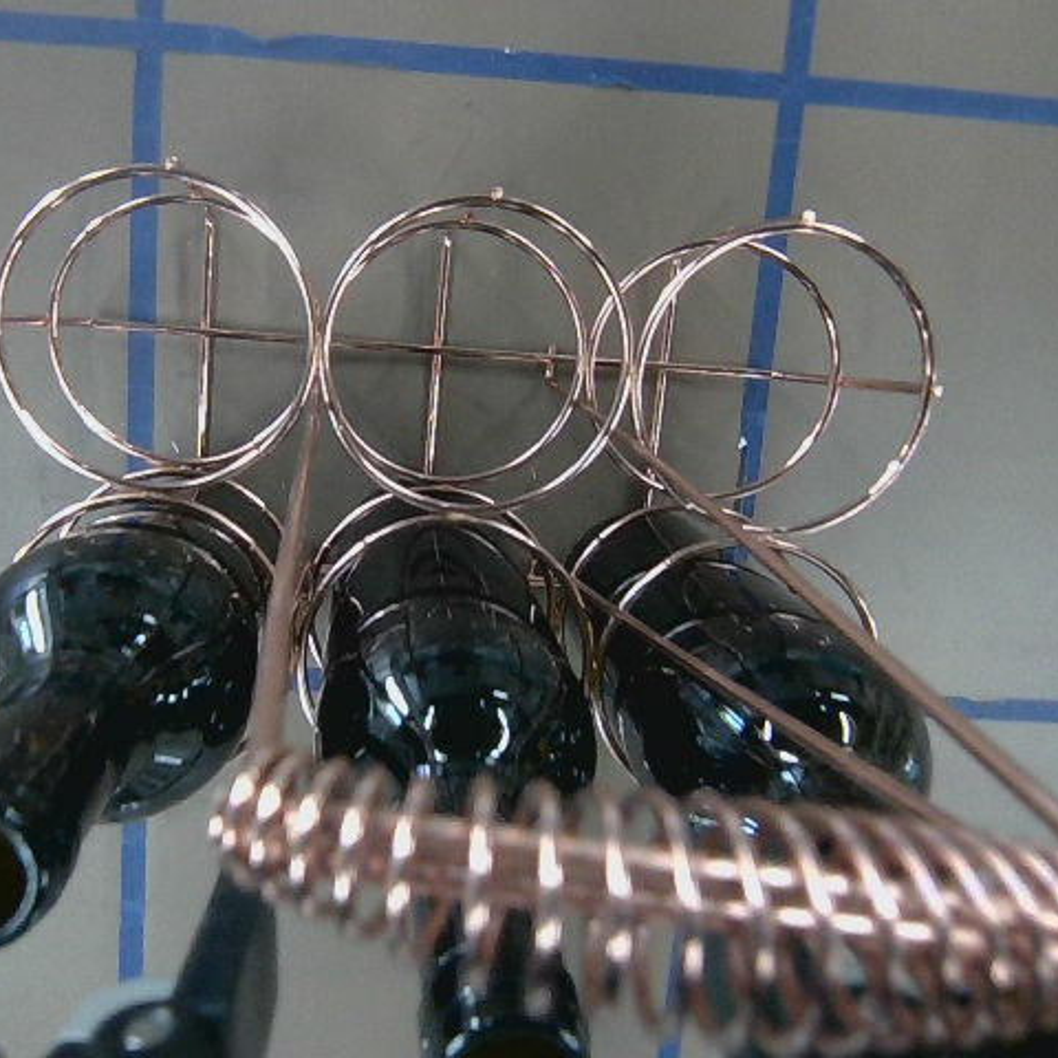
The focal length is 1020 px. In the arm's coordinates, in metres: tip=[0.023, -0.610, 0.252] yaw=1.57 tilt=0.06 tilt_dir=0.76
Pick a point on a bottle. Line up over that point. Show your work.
Bottle: pixel (106, 651)
Going straight down, the gripper lands at: (481, 905)
Gap right in the picture: about -0.073 m
Gap up in the picture: about 0.025 m
Picture right, in the arm's axes = (cos(yaw), sin(yaw)) = (cos(1.57), sin(1.57)) = (0.001, 1.000)
Picture up, in the arm's axes = (-sin(yaw), cos(yaw)) = (-1.000, 0.001)
Move = gap right * picture right + gap up * picture up = -0.073 * (0.001, 1.000) + 0.025 * (-1.000, 0.001) = (-0.025, -0.073) m
Target = tip + move = (0.023, -0.610) + (-0.025, -0.073) = (-0.002, -0.683) m
Length of the move = sqrt((-0.025)^2 + (-0.073)^2) = 0.077 m
Lined up to begin with (within 0.02 m)? 0.077 >= 0.02, so no
